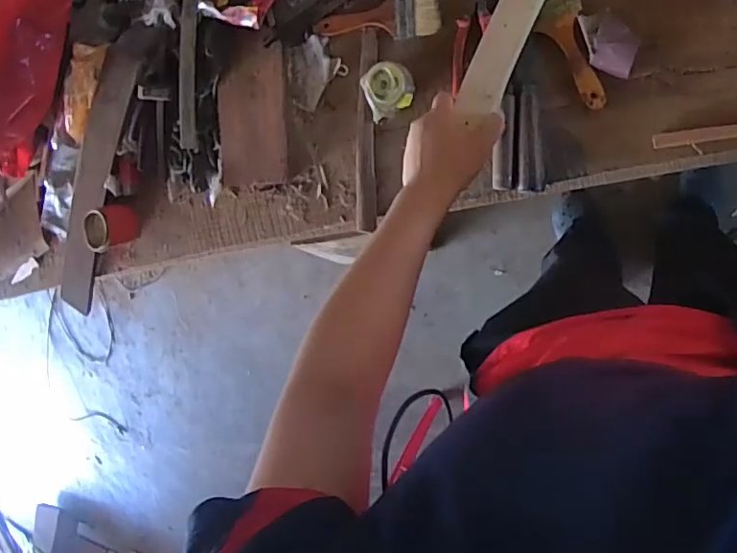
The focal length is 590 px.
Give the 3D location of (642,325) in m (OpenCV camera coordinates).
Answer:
(0.227, 0.045, 0.455)

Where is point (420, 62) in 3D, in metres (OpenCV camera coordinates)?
(0.059, -0.277, 0.738)

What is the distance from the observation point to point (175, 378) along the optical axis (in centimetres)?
201.0

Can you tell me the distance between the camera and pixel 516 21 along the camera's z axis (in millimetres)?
560

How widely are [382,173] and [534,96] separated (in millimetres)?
238

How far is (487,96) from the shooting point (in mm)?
572

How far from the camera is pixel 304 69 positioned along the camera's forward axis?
82.4 cm

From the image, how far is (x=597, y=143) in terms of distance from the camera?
2.210ft

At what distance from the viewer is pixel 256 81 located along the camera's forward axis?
0.84 meters

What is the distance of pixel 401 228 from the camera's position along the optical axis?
1.722 ft

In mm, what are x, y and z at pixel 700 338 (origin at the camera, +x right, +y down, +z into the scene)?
(255, 54, 408)

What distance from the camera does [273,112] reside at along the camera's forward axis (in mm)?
836

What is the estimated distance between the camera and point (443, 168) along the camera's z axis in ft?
1.81
